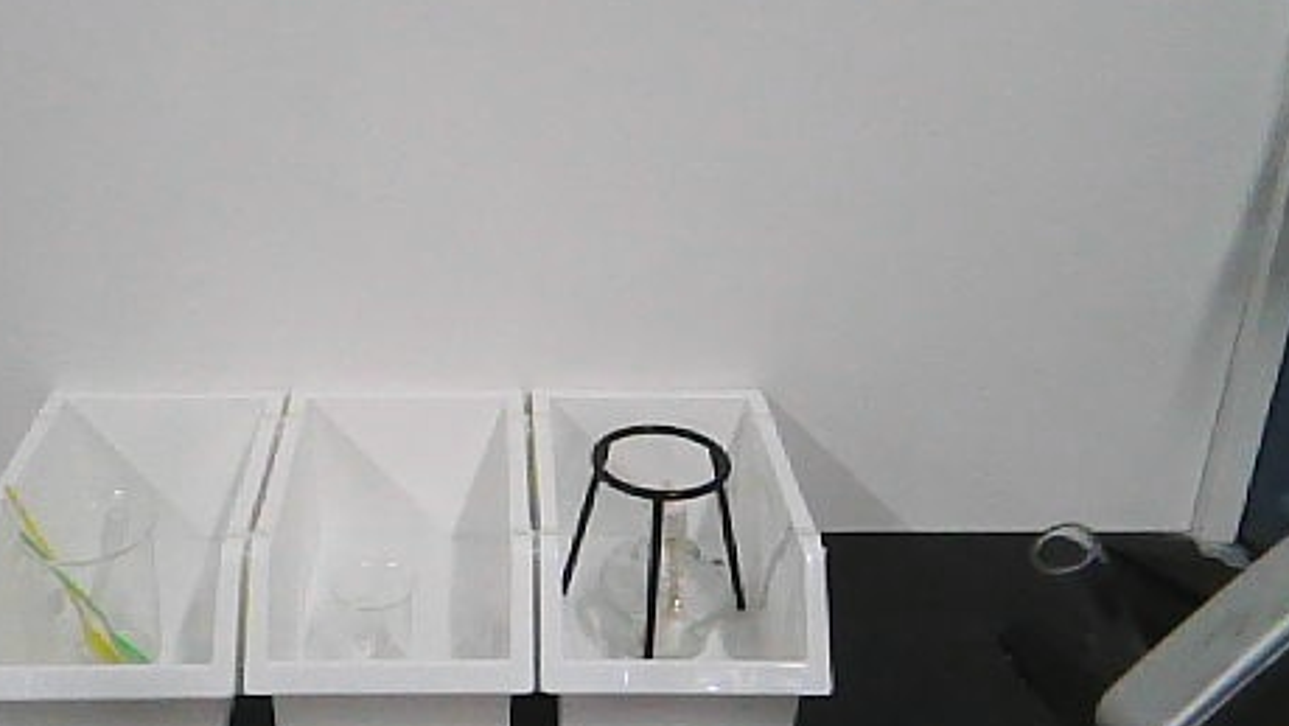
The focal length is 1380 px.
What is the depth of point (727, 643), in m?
0.85
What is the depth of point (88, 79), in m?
0.83
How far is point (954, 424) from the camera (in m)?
0.93
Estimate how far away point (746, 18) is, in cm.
81.7
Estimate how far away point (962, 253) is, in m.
0.88
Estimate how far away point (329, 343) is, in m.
0.90
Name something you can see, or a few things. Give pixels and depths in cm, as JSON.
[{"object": "clear glass flask", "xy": [662, 592], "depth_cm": 83.9}, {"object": "black wire tripod stand", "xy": [601, 480], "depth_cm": 92.0}, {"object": "small clear glass dish", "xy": [371, 598], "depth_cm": 87.8}, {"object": "clear glass beaker", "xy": [105, 531], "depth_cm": 92.4}, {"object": "yellow green stirring rod", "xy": [99, 632], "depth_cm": 83.4}]
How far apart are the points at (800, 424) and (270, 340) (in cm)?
35.6
